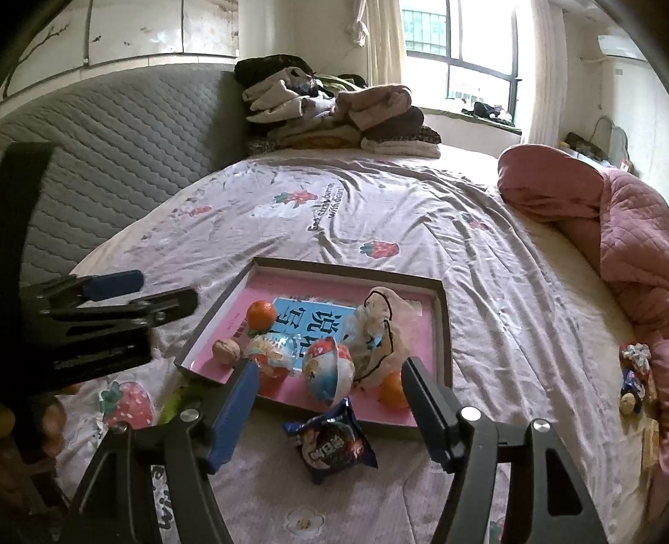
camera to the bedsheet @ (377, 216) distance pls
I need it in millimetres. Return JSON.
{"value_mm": 572}
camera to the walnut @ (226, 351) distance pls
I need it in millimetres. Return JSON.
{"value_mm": 270}
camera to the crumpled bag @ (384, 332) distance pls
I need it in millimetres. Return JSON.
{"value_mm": 275}
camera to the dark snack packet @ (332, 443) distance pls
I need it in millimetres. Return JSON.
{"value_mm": 178}
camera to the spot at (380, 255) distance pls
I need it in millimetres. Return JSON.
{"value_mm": 467}
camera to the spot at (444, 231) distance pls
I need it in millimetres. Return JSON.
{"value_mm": 523}
